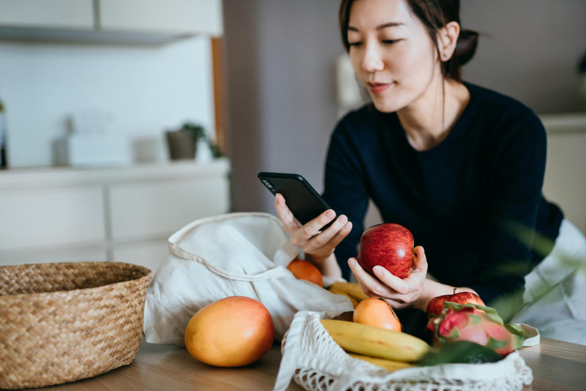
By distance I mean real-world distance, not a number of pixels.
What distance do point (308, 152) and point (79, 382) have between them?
304 cm

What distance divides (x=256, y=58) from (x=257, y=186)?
860 millimetres

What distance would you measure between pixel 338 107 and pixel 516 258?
247 cm

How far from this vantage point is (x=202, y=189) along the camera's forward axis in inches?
99.7

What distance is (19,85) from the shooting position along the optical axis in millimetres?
2457

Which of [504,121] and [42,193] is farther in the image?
[42,193]

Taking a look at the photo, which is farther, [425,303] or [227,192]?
[227,192]

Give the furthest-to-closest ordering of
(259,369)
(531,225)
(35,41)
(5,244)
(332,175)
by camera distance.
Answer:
(35,41)
(5,244)
(332,175)
(531,225)
(259,369)

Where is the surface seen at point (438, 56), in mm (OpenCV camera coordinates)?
(339, -324, 1225)

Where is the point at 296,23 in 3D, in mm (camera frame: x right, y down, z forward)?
(27, -1160, 3547)

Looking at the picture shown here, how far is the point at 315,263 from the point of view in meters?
1.17

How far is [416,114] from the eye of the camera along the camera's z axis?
1.32 meters

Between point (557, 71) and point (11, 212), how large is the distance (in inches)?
93.3

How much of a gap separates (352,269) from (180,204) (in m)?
1.81

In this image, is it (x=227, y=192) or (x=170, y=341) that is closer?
(x=170, y=341)

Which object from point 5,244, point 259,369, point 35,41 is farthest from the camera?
point 35,41

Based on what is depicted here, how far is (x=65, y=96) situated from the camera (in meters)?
2.57

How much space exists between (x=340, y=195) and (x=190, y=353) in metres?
0.79

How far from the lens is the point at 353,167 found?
1.44m

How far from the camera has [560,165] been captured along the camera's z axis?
6.97 ft

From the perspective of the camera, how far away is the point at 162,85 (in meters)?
2.82

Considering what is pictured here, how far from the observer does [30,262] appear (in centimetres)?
213

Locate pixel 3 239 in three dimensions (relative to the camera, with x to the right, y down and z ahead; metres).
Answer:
(-1.15, 0.18, 2.09)
